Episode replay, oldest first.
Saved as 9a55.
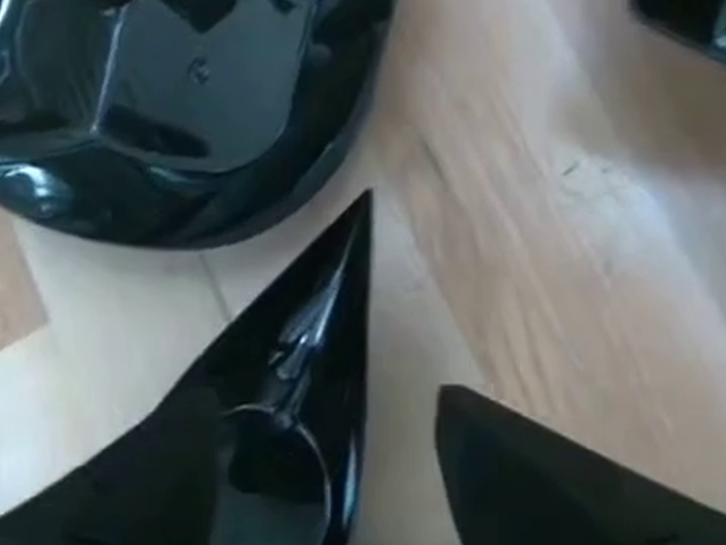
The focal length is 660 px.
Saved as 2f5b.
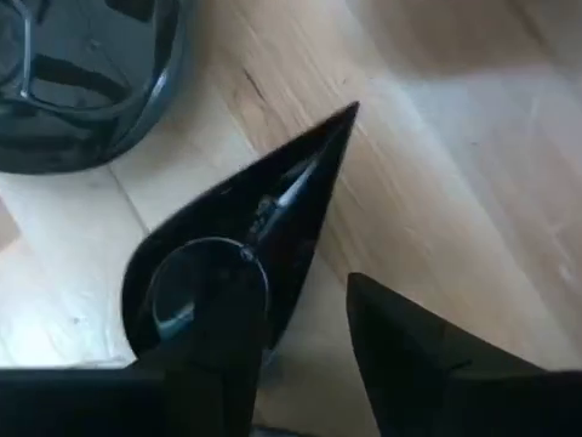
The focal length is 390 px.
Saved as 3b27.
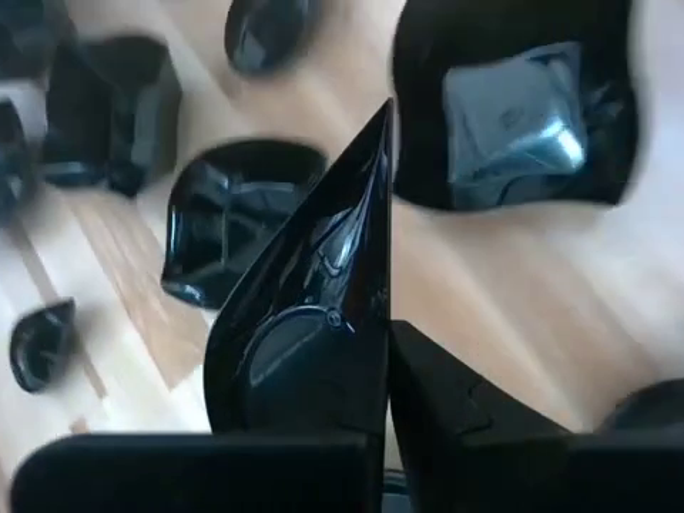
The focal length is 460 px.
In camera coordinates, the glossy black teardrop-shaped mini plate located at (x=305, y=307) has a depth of 11.1 cm.
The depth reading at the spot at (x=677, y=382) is 17.7 cm.
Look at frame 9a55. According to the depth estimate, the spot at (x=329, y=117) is 12.2 cm from the camera.
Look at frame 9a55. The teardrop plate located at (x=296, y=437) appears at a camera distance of 11.9 cm.
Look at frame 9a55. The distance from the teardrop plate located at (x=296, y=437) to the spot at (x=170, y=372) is 4.4 cm.
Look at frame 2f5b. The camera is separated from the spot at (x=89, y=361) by 13.2 cm.
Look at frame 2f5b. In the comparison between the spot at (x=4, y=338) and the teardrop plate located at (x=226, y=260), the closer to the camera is the teardrop plate located at (x=226, y=260).
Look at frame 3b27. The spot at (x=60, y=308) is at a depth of 28.8 cm.
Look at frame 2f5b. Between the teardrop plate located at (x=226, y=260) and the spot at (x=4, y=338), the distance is 9.7 cm.
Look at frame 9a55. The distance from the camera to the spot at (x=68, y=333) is 15.2 cm.
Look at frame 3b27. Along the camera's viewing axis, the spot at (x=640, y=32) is 18.5 cm out.
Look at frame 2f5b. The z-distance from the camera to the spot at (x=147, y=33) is 11.6 cm.
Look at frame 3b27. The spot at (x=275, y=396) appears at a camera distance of 11.3 cm.
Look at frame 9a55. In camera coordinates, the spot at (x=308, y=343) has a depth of 12.2 cm.
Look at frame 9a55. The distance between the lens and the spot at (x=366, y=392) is 13.1 cm.
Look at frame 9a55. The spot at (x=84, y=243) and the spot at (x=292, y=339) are 6.5 cm apart.
